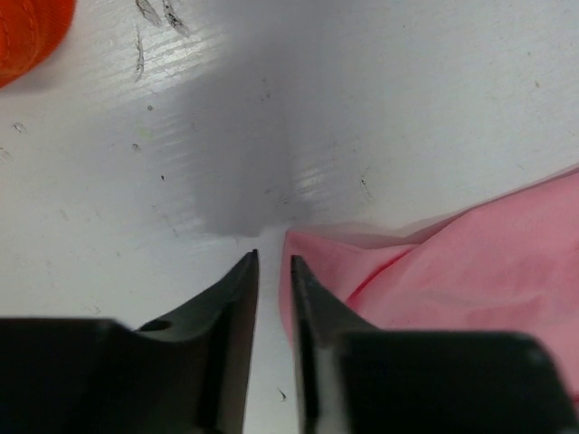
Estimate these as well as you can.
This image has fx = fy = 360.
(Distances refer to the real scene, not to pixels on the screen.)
As the crow flies, the point at (485, 86) to the point at (474, 133) is 1.9 centimeters.
From the lens, the point at (474, 133) is about 15.2 centimeters away.
The z-distance from the camera to the point at (437, 89) is 14.1 centimeters.
